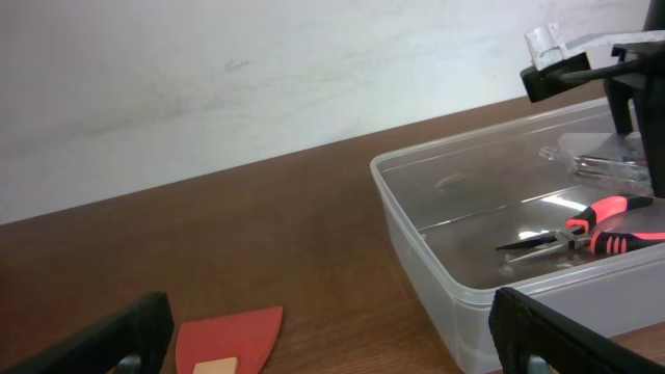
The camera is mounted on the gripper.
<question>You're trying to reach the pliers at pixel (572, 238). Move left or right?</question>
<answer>right</answer>
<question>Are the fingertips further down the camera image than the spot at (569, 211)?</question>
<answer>yes</answer>
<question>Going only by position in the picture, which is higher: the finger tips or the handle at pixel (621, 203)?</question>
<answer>the handle at pixel (621, 203)</answer>
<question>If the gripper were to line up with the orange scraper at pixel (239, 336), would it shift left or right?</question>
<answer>left</answer>
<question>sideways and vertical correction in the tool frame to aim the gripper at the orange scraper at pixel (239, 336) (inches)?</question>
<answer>left: 3.2 in, down: 6.7 in</answer>
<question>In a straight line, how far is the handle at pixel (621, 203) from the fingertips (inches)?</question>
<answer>14.5 in</answer>
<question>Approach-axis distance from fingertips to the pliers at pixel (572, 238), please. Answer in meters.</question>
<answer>0.189 m</answer>
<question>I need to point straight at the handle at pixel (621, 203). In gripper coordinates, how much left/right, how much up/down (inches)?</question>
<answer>right: 11.1 in, down: 3.4 in</answer>
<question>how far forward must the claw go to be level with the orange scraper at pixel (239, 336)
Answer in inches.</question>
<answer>5.3 in</answer>
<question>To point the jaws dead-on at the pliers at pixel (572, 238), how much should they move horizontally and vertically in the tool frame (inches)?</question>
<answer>right: 8.7 in, down: 4.2 in</answer>
